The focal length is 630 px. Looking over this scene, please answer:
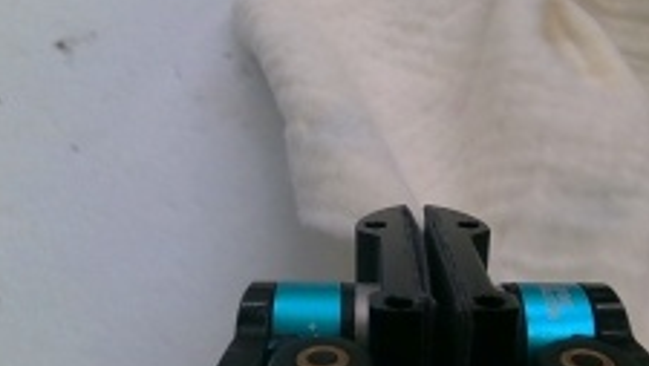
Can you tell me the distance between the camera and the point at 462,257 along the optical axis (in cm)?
9.0

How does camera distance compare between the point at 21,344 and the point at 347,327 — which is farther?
the point at 21,344

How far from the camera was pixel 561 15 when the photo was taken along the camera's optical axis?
0.679 feet

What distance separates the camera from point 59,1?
0.220 m

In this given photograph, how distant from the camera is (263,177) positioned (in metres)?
0.175

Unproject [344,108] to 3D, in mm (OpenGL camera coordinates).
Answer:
(6, 20, -175)

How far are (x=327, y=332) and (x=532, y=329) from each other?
2.7 cm

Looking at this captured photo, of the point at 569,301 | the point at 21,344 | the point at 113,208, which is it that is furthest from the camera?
the point at 113,208

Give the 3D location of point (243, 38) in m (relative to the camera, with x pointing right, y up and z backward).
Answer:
(-0.025, 0.045, -0.205)

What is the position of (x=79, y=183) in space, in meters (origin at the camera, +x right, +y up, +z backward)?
(-0.066, 0.000, -0.173)

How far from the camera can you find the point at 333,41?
0.196m

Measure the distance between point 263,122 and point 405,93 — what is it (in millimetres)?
43

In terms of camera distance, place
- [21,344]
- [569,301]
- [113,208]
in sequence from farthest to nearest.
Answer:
1. [113,208]
2. [21,344]
3. [569,301]

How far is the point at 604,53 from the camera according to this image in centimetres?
19.3

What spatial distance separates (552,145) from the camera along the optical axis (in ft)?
0.542

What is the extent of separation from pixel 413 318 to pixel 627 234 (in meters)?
0.103

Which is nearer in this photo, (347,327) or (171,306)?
(347,327)

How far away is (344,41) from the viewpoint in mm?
197

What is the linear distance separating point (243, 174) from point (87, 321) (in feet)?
0.183

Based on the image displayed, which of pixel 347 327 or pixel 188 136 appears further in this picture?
pixel 188 136

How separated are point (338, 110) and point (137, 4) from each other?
90mm

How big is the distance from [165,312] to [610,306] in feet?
0.343

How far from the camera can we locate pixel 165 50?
8.10 inches
